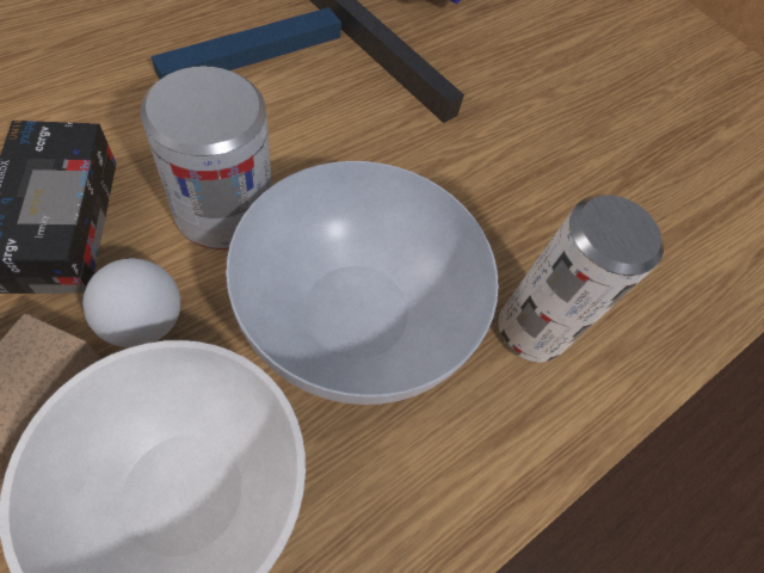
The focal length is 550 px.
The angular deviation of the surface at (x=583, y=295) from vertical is 0°.
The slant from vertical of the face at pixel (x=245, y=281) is 29°.
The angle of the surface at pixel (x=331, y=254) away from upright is 61°.
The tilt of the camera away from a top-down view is 30°.
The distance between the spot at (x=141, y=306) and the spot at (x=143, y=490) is 4.2 in.
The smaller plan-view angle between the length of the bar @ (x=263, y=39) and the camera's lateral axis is 33°.
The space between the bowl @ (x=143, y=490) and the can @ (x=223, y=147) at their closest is 3.9 in.
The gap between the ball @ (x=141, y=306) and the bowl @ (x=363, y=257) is 1.5 in.
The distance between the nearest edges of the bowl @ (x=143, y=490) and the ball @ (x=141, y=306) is 1.0 in.
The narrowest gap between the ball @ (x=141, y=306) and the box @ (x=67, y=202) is 0.6 in.
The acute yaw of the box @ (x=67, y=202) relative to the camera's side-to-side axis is 86°.
